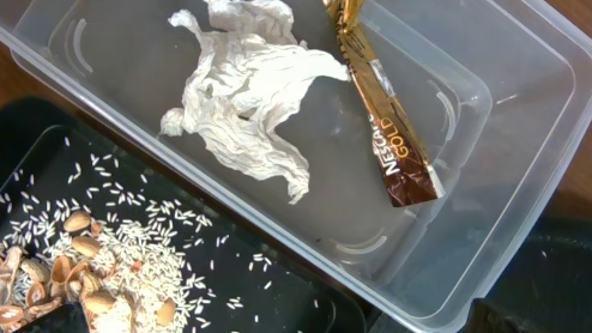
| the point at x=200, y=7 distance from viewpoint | 29.3 cm |
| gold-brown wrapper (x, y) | x=381, y=104 |
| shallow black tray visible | yes |
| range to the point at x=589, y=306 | 31.7 cm |
